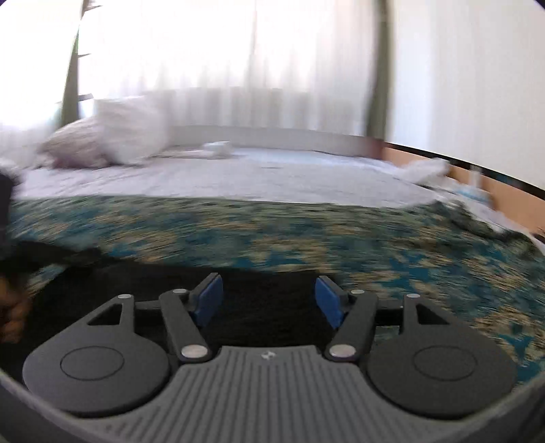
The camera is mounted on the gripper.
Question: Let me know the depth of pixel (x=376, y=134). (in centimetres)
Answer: approx. 160.7 cm

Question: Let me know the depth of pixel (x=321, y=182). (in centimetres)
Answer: approx. 81.3 cm

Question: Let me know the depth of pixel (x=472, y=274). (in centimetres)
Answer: approx. 29.6 cm

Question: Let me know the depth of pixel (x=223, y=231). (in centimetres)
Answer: approx. 42.8 cm

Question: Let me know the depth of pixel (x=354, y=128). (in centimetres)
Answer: approx. 165.0 cm

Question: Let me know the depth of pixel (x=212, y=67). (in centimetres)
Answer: approx. 144.0 cm

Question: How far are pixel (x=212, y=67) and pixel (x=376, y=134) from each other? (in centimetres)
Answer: approx. 120.4 cm

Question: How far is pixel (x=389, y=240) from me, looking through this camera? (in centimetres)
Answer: approx. 42.4 cm

